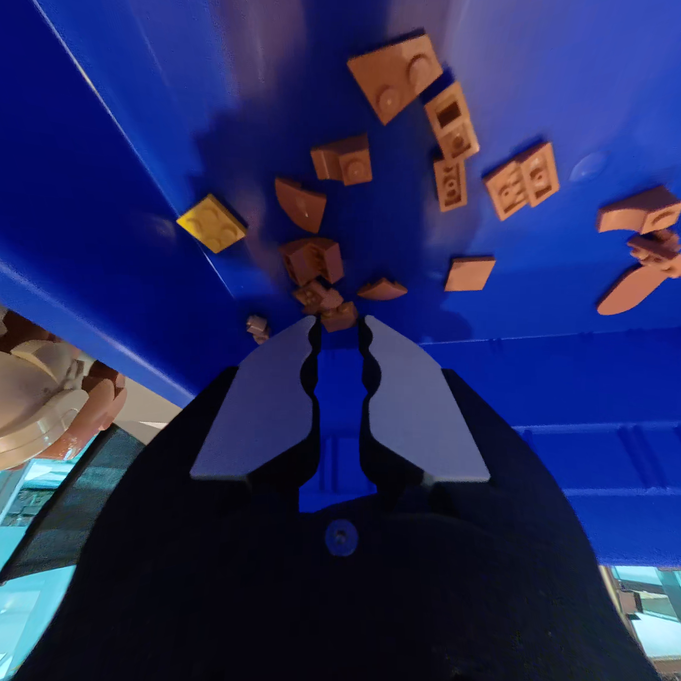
### Let me know the depth of the small brown brick at x=337, y=317. [centimeters]
~12.8 cm.

### Figure out whether the yellow plate at x=211, y=223 or the blue bin at x=552, y=387 is nearer the camera.
The yellow plate.

### Tell me whether the spot at pixel x=542, y=365 is closer to the camera than the spot at pixel x=544, y=276. Reply YES or NO.
NO.

### whats closer to the camera the spot at pixel x=432, y=176 or the spot at pixel x=257, y=341
The spot at pixel x=432, y=176.

### What's the length of the vector from the blue bin at x=552, y=387 to the small brown brick at x=337, y=317 in centimeters?
~11.4 cm.

### What distance separates the spot at pixel x=565, y=70 from the camera in centimeters?
~6.7 cm.

